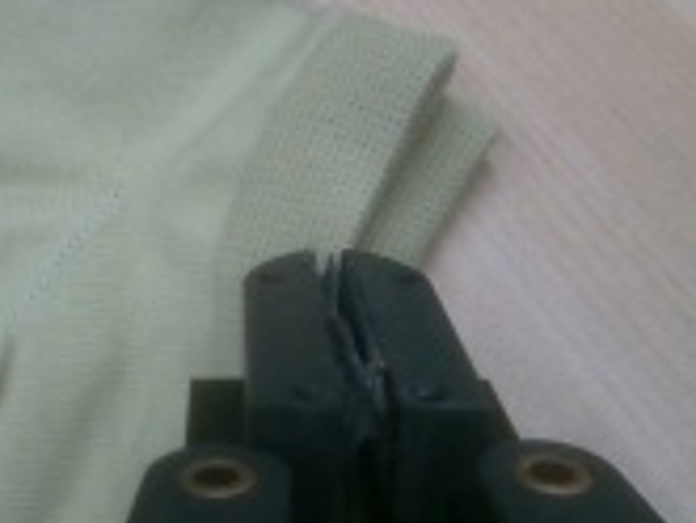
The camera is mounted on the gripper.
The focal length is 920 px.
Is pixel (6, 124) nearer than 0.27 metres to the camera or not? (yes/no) Yes
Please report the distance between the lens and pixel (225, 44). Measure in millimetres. 136 millimetres
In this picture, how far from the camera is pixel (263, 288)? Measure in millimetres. 91 millimetres
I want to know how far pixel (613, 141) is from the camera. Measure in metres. 0.143 metres
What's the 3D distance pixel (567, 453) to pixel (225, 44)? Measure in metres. 0.088 metres
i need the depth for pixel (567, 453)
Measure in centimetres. 7.1 centimetres
